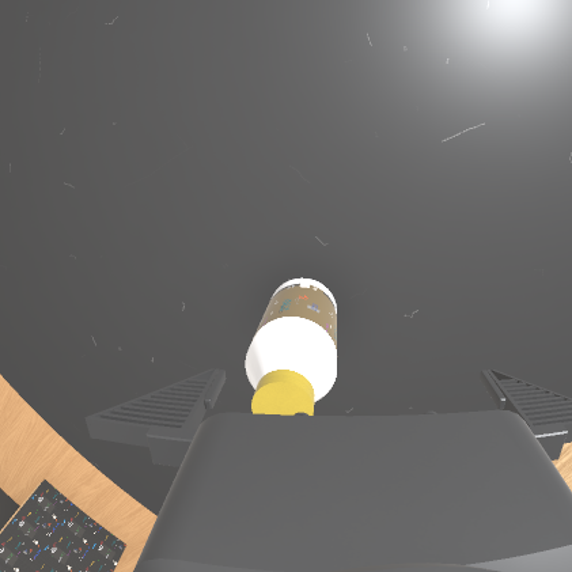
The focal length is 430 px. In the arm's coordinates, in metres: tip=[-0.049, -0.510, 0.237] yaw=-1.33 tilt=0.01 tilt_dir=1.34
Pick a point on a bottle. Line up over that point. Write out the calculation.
Bottle: pixel (294, 349)
Spot straight below the gripper: (345, 268)
Error right in the picture ~ -0.029 m
Error up in the picture ~ -0.016 m
Picture right, in the arm's axes = (cos(yaw), sin(yaw)) = (cos(-1.33), sin(-1.33)) = (0.238, -0.971)
Picture up, in the arm's axes = (-sin(yaw), cos(yaw)) = (0.971, 0.238)
Move = error right * picture right + error up * picture up = -0.029 * (0.238, -0.971) + (-0.016) * (0.971, 0.238) = (-0.022, 0.024) m
Goal = tip + move = (-0.049, -0.510) + (-0.022, 0.024) = (-0.071, -0.486) m
Length of the move = sqrt((-0.022)**2 + 0.024**2) = 0.033 m
Lined up already (within 0.02 m)? 0.033 >= 0.02, so no
